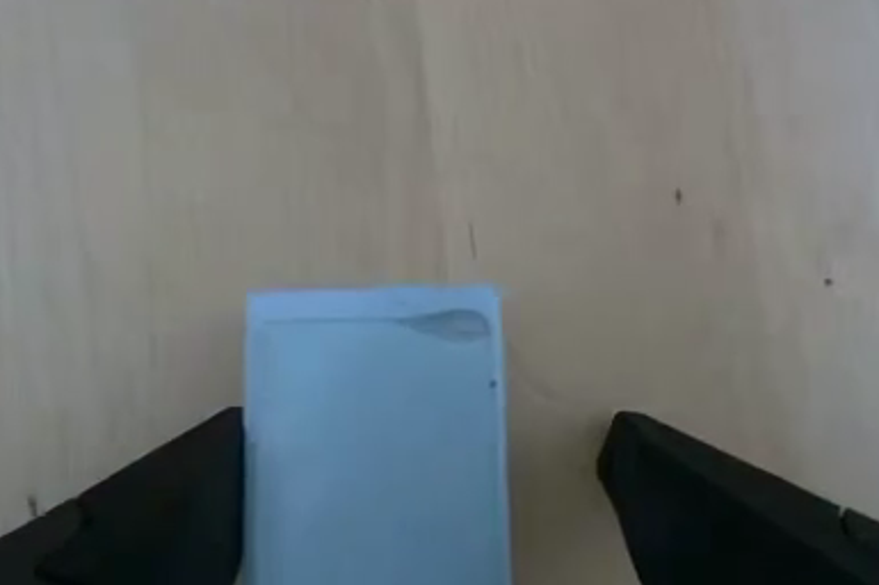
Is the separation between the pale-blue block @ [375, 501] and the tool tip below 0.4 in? no
